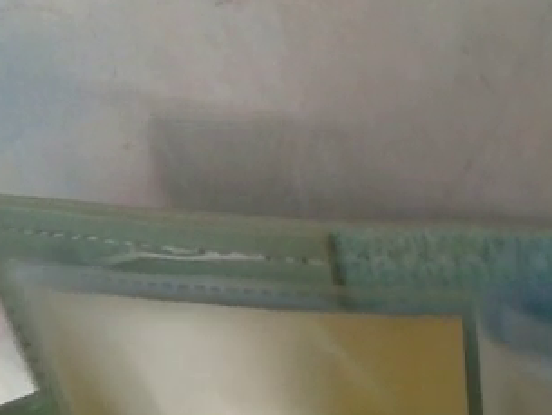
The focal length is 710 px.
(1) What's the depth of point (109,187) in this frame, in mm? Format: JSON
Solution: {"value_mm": 108}
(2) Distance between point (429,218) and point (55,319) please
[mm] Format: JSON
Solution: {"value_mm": 56}
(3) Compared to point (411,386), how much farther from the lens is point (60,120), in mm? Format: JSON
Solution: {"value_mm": 33}
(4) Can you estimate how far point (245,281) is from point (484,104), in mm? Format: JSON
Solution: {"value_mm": 35}
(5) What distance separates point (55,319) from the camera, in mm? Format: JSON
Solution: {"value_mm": 100}
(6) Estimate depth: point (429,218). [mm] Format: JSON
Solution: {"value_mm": 71}
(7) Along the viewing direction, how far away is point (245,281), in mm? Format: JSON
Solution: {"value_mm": 83}
